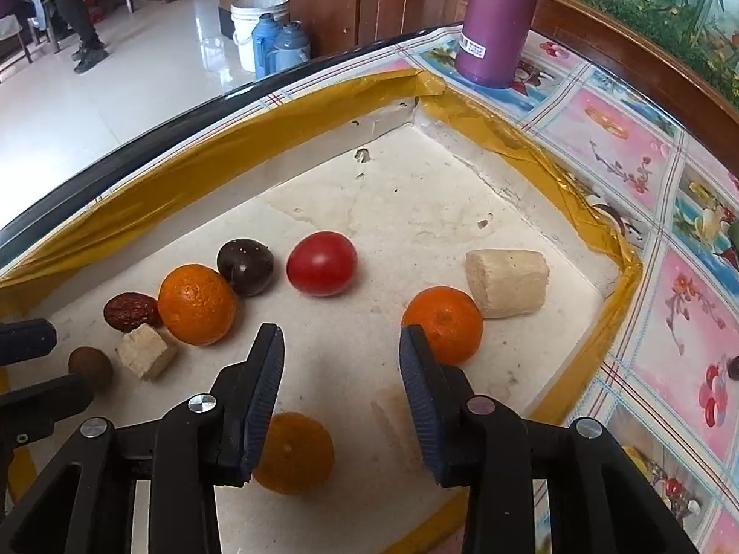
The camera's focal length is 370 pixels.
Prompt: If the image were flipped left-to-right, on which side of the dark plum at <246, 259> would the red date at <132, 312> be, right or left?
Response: Right

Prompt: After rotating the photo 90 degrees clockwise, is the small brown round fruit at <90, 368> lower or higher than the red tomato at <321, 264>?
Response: Higher

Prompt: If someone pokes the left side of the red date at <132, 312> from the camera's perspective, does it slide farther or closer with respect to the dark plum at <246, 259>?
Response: Closer

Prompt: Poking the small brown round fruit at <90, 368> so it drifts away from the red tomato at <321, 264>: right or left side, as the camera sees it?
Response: Right

